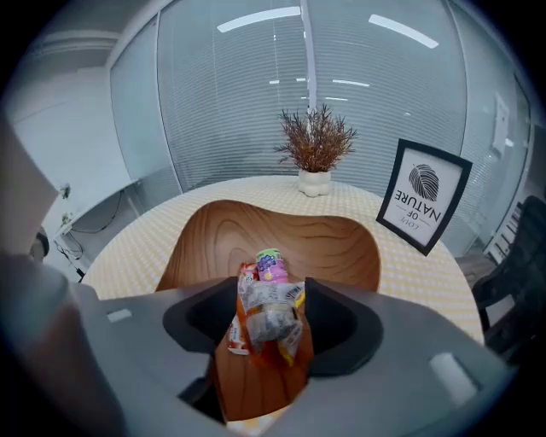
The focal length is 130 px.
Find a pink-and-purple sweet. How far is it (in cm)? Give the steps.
Location: (270, 265)
Opposite edges: (256, 265), (284, 265)
Span in pixels = 284 - 256 = 28 px
Real span ~ 3.7 cm
Distance from the camera = focal length * real span / span in pixels = 130 * 3.7 / 28 = 17.2 cm
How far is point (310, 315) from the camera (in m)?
0.079
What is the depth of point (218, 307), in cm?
6.6
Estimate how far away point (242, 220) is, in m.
0.216
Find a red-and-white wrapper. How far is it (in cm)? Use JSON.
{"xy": [235, 330], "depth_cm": 10.4}
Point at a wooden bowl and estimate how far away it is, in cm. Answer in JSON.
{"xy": [281, 230], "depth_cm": 20.9}
